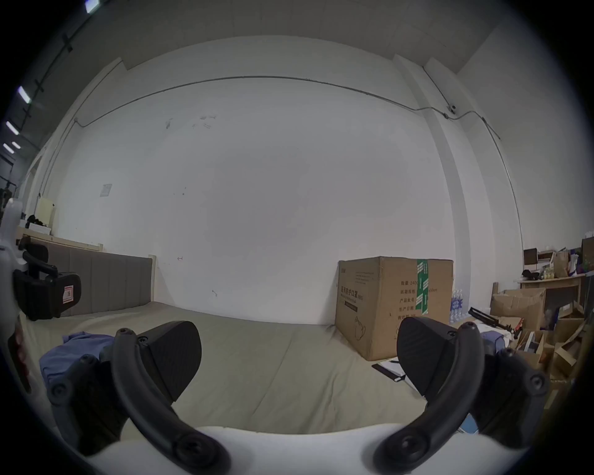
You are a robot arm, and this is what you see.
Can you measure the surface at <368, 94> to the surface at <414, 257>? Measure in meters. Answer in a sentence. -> The straight-line distance between the surface at <368, 94> and the surface at <414, 257> is 2.19 meters.
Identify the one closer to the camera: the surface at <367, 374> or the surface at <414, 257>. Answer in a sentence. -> From the camera's viewpoint, the closer of the surface at <367, 374> and the surface at <414, 257> is the surface at <367, 374>.
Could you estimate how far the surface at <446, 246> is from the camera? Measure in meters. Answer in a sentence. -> From the viewpoint of this photo, the surface at <446, 246> is 1.48 meters away.
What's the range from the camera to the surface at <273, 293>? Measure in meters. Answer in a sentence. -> The surface at <273, 293> appears at a camera distance of 1.24 meters.
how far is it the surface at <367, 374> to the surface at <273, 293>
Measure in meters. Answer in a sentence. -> The direct distance between the surface at <367, 374> and the surface at <273, 293> works out to 0.86 meters.
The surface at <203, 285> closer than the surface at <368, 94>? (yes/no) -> yes
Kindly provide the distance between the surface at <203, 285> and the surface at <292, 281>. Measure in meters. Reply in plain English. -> Straight-line distance, the surface at <203, 285> to the surface at <292, 281>: 0.69 meters.
